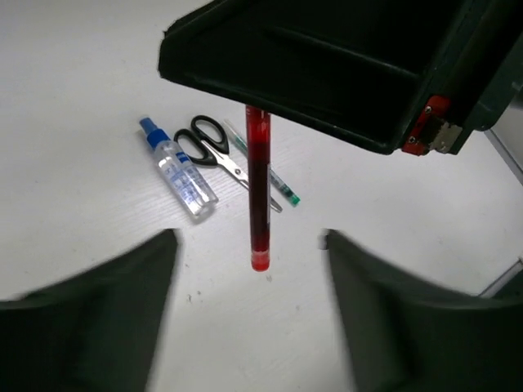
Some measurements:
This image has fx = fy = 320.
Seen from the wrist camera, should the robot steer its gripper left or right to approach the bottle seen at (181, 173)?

left

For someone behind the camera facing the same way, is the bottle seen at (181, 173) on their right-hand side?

no

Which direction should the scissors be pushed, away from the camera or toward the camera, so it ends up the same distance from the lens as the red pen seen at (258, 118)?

toward the camera

